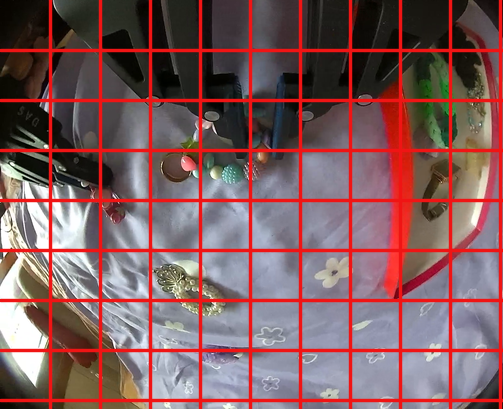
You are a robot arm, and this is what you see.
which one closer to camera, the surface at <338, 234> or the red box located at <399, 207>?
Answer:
the red box located at <399, 207>
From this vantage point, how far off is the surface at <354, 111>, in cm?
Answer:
around 10.6 centimetres
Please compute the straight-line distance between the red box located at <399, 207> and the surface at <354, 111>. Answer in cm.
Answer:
around 8.1 centimetres
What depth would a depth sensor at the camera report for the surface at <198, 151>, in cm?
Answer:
around 11.7 centimetres
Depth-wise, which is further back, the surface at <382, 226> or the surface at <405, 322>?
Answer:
the surface at <405, 322>
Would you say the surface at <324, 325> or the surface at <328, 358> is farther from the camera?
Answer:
the surface at <328, 358>
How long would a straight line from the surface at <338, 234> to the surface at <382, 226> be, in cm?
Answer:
around 4.7 centimetres
